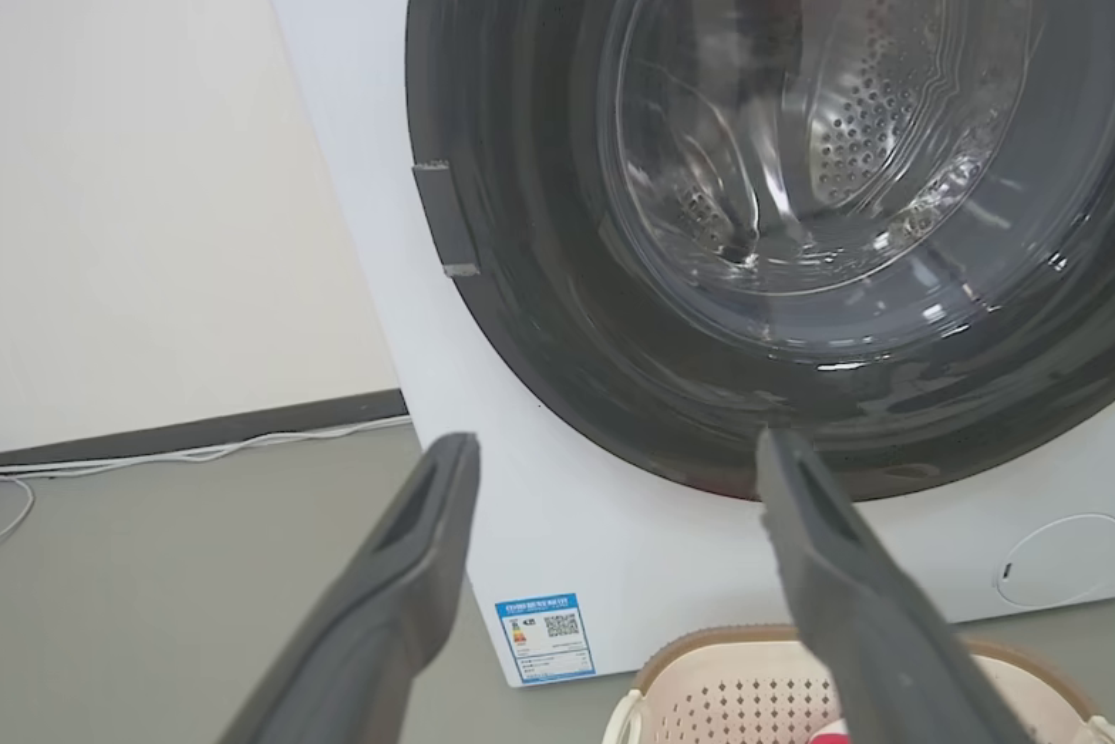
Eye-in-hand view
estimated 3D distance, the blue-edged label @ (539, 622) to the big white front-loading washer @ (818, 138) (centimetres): 43.0
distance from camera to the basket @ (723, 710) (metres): 0.537
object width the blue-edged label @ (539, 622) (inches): 2.6
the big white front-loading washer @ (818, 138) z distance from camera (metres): 0.426
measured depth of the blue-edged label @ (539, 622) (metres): 0.586
